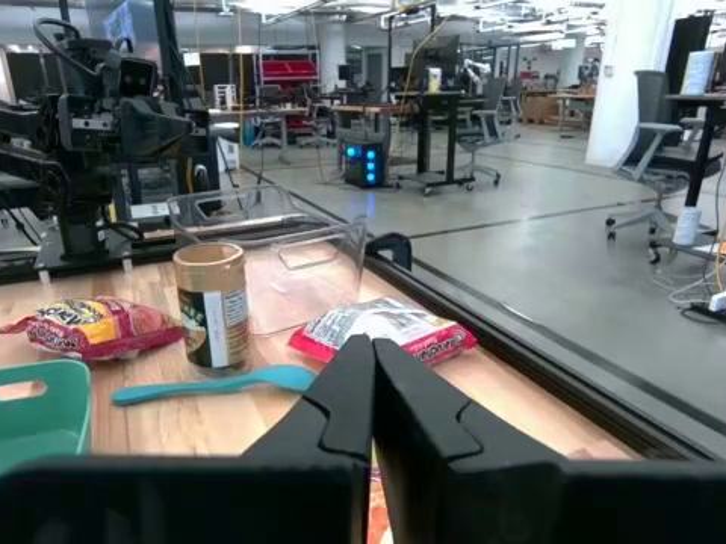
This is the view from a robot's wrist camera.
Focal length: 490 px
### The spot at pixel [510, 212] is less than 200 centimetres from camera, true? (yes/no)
No.

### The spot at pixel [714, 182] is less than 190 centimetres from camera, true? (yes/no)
No.

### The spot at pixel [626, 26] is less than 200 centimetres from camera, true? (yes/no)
No.

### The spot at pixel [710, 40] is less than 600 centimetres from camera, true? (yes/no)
Yes.

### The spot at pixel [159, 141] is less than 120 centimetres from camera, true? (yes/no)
Yes.

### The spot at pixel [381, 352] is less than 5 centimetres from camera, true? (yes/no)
No.

